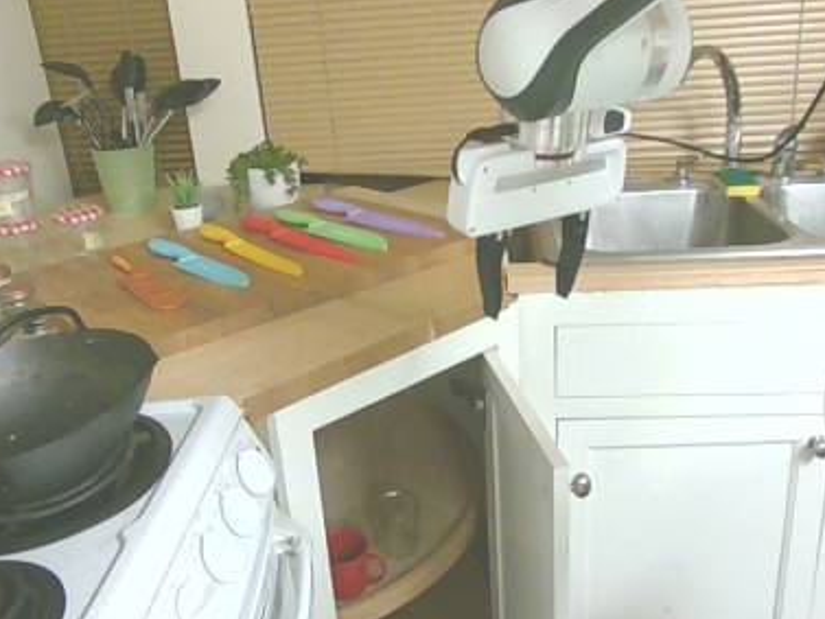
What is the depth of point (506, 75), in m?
0.649
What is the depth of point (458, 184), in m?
0.791
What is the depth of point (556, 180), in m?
0.832
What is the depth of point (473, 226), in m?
0.800
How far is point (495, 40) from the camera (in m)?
0.650
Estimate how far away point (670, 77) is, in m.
0.697
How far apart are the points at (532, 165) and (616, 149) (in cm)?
10.0
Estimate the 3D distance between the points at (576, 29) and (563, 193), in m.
0.259
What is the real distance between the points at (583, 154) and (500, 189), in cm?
9.7
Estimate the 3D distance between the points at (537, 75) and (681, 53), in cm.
13.8
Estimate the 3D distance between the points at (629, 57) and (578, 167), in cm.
19.0
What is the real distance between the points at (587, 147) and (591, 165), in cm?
3.1
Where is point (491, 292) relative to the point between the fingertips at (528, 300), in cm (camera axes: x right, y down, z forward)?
-4.2, -0.8, -3.6
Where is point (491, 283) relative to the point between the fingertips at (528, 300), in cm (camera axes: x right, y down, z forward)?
-4.3, -1.7, -4.2
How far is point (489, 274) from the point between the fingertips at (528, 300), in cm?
6.9
